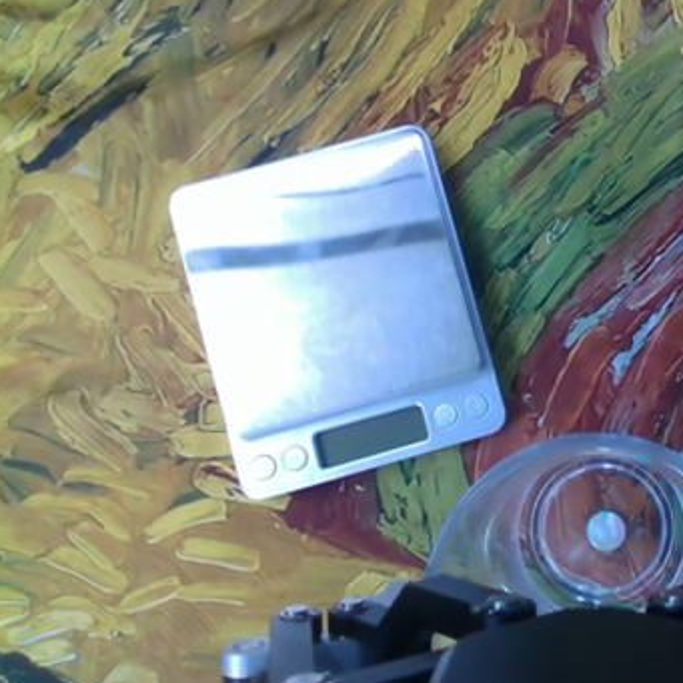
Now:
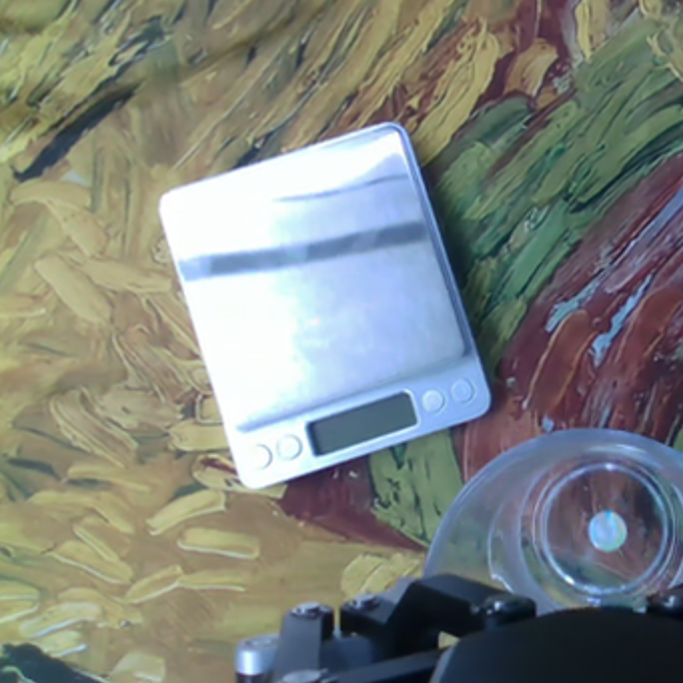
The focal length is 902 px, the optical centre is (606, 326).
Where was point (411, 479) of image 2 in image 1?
[419, 495]
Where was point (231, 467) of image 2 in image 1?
[233, 476]
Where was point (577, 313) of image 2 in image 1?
[598, 329]
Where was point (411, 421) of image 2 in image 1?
[422, 435]
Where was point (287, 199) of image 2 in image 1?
[302, 195]
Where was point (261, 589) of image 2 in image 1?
[260, 604]
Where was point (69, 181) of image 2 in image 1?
[77, 174]
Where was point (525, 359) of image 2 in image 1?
[542, 375]
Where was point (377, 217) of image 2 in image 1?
[395, 218]
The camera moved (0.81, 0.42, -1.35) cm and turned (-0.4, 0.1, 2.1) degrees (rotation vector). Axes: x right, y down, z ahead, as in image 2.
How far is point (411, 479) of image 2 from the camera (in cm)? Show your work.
Match in image 1: (419, 495)
Lens distortion: small
Without the rotation = (419, 495) rotated by (0.4, -0.1, -2.1) degrees = (424, 495)
Parallax in y = 495 - 479 = 16 px
Pixels from centre = 495 - 326 = 169 px
Depth = (focal length · move down - pixels from centre · move ahead) / parallax = (902 · 0.42 - 169 · (-1.35)) / 16 = (378.84 - (-228.15)) / 16 = 606.99 / 16 = 37.9 cm
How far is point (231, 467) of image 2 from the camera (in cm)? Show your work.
Match in image 1: (233, 476)
Lens distortion: small
Without the rotation = (233, 476) rotated by (0.4, -0.1, -2.1) degrees = (237, 483)
Parallax in y = 483 - 467 = 16 px
Pixels from centre = 483 - 326 = 157 px
Depth = (focal length · move down - pixels from centre · move ahead) / parallax = (902 · 0.42 - 157 · (-1.35)) / 16 = (378.84 - (-211.95)) / 16 = 590.79 / 16 = 36.9 cm
